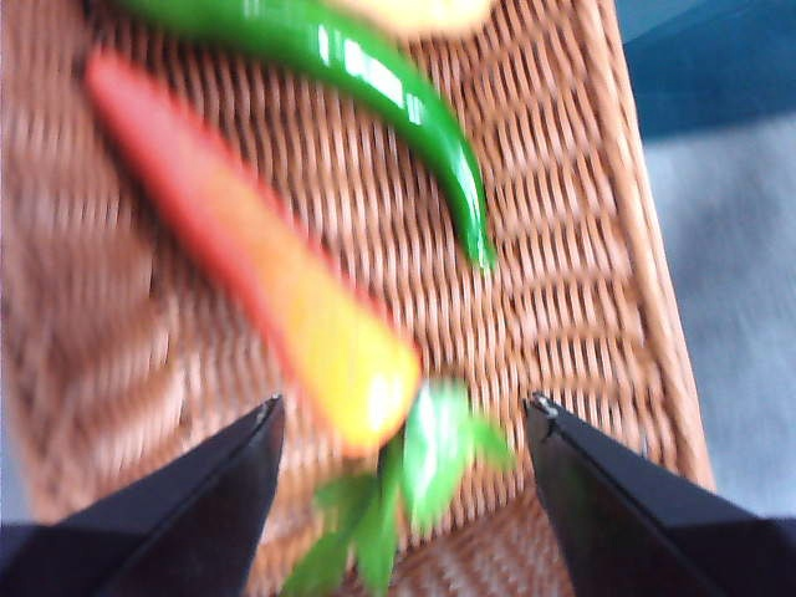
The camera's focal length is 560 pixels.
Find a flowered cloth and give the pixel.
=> I can't find the flowered cloth in this picture.
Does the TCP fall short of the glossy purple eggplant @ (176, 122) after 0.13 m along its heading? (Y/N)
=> The camera can't see the glossy purple eggplant from here.
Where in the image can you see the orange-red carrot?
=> (261, 263)
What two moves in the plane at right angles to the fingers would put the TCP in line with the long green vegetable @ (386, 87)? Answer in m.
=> left 0.007 m, up 0.072 m
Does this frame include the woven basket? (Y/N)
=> Y
